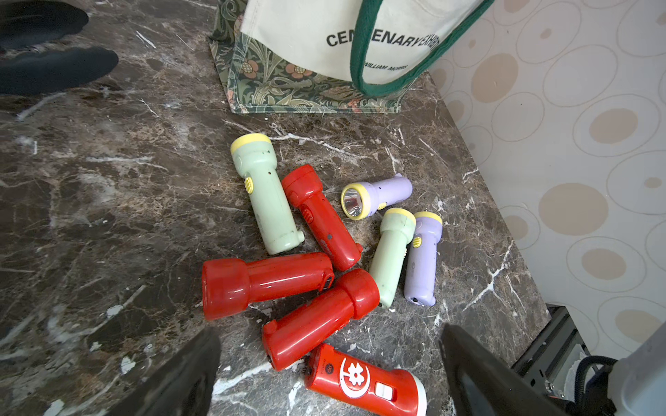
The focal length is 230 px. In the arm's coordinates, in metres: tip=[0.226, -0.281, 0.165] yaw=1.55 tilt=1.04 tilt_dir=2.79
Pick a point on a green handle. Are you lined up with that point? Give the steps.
Green handle: pixel (373, 90)
Spot straight below the gripper: (249, 340)
Gap right in the picture ≈ 0.086 m
Gap up in the picture ≈ 0.252 m
Picture right, in the arm's axes = (cos(yaw), sin(yaw)) = (cos(1.55), sin(1.55)) = (0.021, 1.000)
Picture up, in the arm's axes = (-sin(yaw), cos(yaw)) = (-1.000, 0.021)
Move = gap right × picture right + gap up × picture up = 0.086 × (0.021, 1.000) + 0.252 × (-1.000, 0.021) = (-0.250, 0.091) m
Target = tip + move = (0.226, -0.281) + (-0.250, 0.091) = (-0.024, -0.190) m
Length of the move = √((-0.250)² + 0.091²) = 0.266 m
Lined up (within 0.02 m)? 0.266 ≥ 0.02, so no
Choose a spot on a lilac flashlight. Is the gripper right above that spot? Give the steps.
Lilac flashlight: pixel (421, 262)
Spot straight below the gripper: (249, 340)
Gap right in the picture ≈ 0.205 m
Gap up in the picture ≈ 0.085 m
Picture right, in the arm's axes = (cos(yaw), sin(yaw)) = (cos(1.55), sin(1.55)) = (0.021, 1.000)
Picture up, in the arm's axes = (-sin(yaw), cos(yaw)) = (-1.000, 0.021)
Move = gap right × picture right + gap up × picture up = 0.205 × (0.021, 1.000) + 0.085 × (-1.000, 0.021) = (-0.081, 0.207) m
Target = tip + move = (0.226, -0.281) + (-0.081, 0.207) = (0.145, -0.074) m
Length of the move = √((-0.081)² + 0.207²) = 0.222 m
Lined up (within 0.02 m)? 0.222 ≥ 0.02, so no
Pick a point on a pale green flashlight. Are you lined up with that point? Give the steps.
Pale green flashlight: pixel (253, 153)
Spot straight below the gripper: (249, 340)
Gap right in the picture ≈ -0.030 m
Gap up in the picture ≈ 0.158 m
Picture right, in the arm's axes = (cos(yaw), sin(yaw)) = (cos(1.55), sin(1.55)) = (0.021, 1.000)
Picture up, in the arm's axes = (-sin(yaw), cos(yaw)) = (-1.000, 0.021)
Move = gap right × picture right + gap up × picture up = -0.030 × (0.021, 1.000) + 0.158 × (-1.000, 0.021) = (-0.159, -0.027) m
Target = tip + move = (0.226, -0.281) + (-0.159, -0.027) = (0.067, -0.308) m
Length of the move = √((-0.159)² + (-0.027)²) = 0.161 m
Lined up (within 0.02 m)? 0.161 ≥ 0.02, so no
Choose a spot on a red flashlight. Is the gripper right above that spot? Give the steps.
Red flashlight: pixel (301, 184)
Spot straight below the gripper: (249, 340)
Gap right in the picture ≈ 0.025 m
Gap up in the picture ≈ 0.143 m
Picture right, in the arm's axes = (cos(yaw), sin(yaw)) = (cos(1.55), sin(1.55)) = (0.021, 1.000)
Picture up, in the arm's axes = (-sin(yaw), cos(yaw)) = (-1.000, 0.021)
Move = gap right × picture right + gap up × picture up = 0.025 × (0.021, 1.000) + 0.143 × (-1.000, 0.021) = (-0.142, 0.028) m
Target = tip + move = (0.226, -0.281) + (-0.142, 0.028) = (0.084, -0.253) m
Length of the move = √((-0.142)² + 0.028²) = 0.145 m
Lined up (within 0.02 m)? 0.145 ≥ 0.02, so no
